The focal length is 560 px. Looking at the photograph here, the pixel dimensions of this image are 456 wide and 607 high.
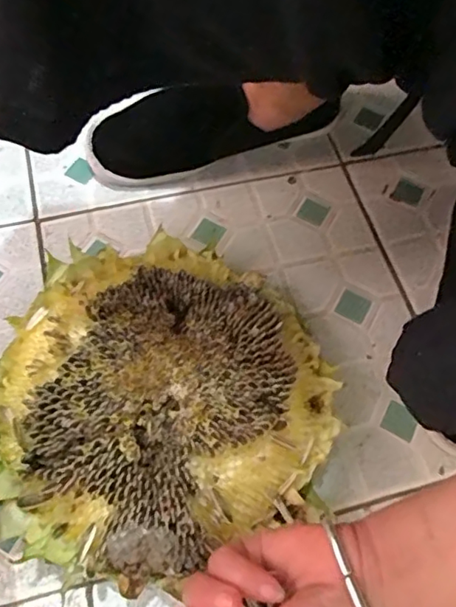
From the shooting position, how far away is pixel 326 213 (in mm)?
525

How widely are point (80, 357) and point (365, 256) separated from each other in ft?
0.890

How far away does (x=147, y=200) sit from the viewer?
20.16 inches

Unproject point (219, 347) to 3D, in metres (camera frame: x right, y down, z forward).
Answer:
(-0.006, 0.030, 0.386)

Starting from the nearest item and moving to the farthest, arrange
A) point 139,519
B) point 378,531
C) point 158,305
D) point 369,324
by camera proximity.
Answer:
point 378,531, point 139,519, point 158,305, point 369,324

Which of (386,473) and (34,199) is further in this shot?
(34,199)

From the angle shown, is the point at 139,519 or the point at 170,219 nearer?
the point at 139,519

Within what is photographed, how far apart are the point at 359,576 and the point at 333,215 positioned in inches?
12.93

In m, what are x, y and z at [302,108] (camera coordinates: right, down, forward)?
(0.064, -0.168, 0.477)

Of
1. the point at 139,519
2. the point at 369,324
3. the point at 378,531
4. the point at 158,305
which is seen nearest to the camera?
the point at 378,531

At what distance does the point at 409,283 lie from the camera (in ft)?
1.628

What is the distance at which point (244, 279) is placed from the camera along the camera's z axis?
451 mm

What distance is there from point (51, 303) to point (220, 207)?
0.180 meters

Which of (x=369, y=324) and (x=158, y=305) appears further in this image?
(x=369, y=324)

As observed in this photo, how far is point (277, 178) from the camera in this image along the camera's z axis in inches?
21.06

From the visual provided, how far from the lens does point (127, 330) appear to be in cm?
38.3

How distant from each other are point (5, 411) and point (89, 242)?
170mm

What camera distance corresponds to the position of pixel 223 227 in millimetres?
506

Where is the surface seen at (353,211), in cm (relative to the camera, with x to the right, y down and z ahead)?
(11.8, -8.7, 53.0)

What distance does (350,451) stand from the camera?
16.95 inches

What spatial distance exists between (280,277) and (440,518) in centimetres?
25.1

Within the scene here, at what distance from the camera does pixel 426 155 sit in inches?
21.94

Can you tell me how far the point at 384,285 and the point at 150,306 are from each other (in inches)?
8.51
